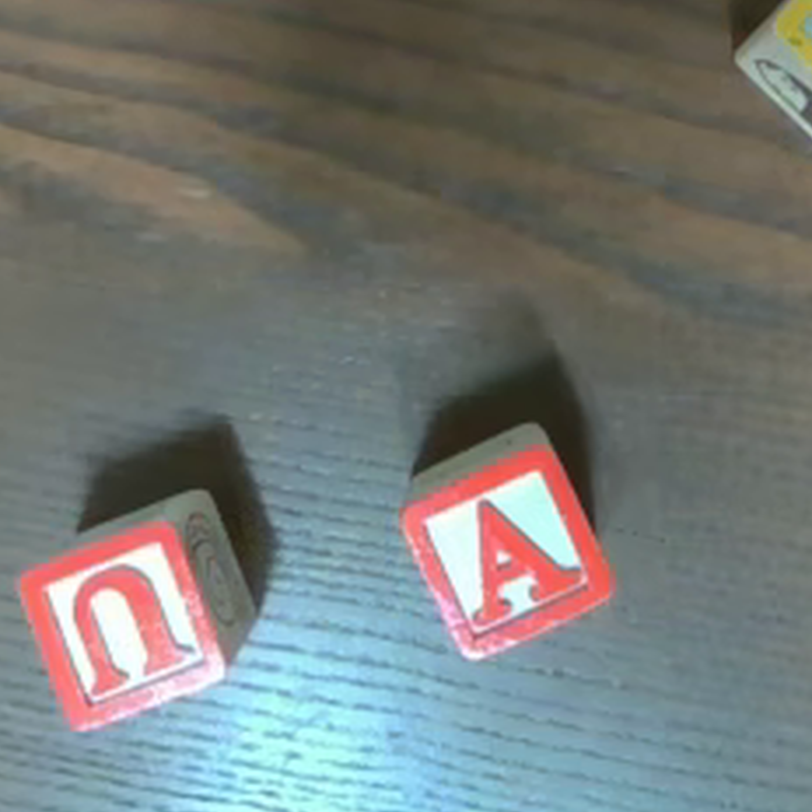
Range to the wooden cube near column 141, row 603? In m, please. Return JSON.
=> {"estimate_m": 0.198}
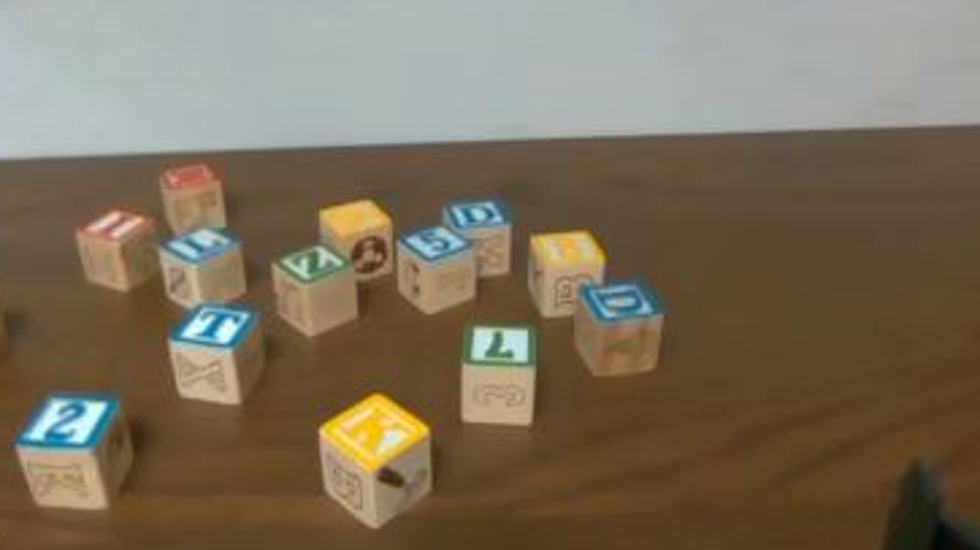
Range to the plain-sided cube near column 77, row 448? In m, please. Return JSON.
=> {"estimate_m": 0.311}
